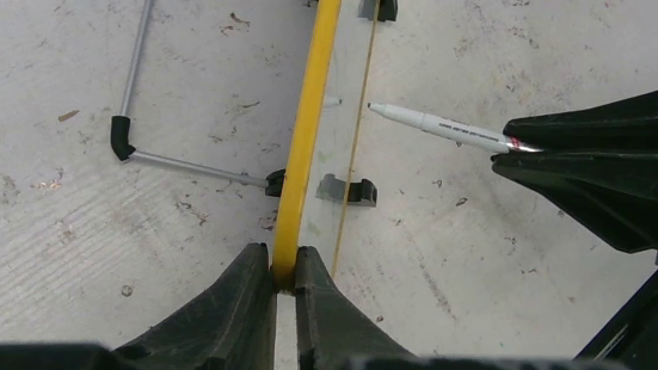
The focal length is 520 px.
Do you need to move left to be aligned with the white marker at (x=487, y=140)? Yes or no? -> no
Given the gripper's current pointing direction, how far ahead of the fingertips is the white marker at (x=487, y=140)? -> 10.8 cm
